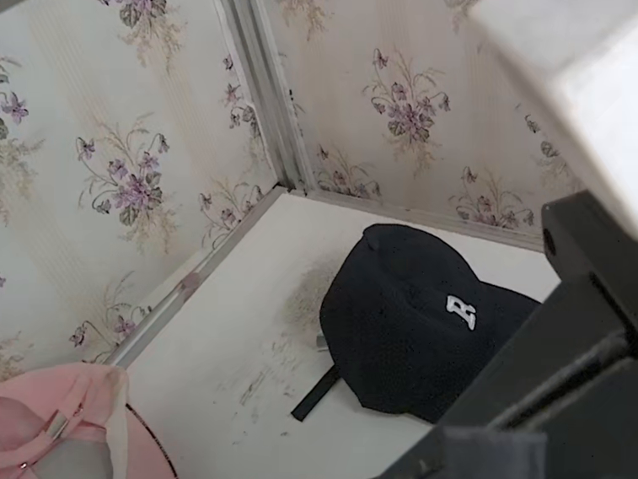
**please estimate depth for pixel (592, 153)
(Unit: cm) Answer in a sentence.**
The distance from the camera to pixel (592, 153) is 5.7 centimetres.

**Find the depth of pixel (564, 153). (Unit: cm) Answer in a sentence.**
Seen from the camera, pixel (564, 153) lies at a depth of 6.8 centimetres.

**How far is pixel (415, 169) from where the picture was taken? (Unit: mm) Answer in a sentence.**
The distance between the lens and pixel (415, 169) is 792 millimetres.

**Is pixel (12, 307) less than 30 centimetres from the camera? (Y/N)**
N.

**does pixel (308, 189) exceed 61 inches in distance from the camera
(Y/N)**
N.

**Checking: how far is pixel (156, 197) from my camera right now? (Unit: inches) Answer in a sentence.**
Measured from the camera, pixel (156, 197) is 29.6 inches away.

